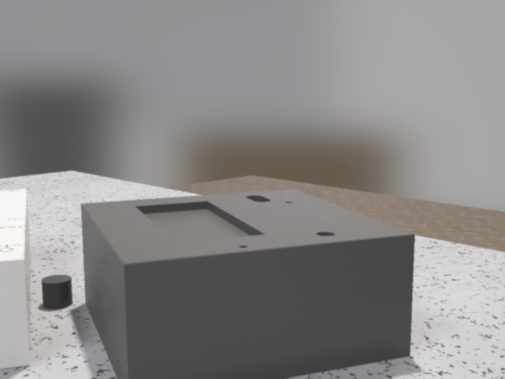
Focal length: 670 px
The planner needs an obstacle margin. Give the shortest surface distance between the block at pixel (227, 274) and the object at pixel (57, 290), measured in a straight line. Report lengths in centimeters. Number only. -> 0.8
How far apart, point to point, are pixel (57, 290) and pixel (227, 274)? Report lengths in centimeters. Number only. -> 16.7
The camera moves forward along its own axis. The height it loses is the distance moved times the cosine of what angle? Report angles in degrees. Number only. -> 80
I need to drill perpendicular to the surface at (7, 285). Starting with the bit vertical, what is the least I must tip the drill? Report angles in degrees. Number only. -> 90
